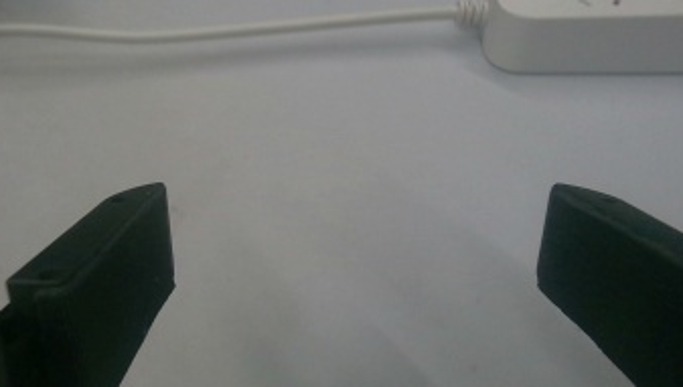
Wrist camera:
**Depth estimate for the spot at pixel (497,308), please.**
approximately 14.8 cm

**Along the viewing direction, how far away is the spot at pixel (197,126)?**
approximately 21.2 cm

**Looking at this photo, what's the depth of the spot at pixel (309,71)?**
approximately 23.9 cm

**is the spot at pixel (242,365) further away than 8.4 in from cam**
no

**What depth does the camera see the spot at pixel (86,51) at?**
approximately 26.5 cm

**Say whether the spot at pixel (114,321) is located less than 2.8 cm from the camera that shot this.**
no

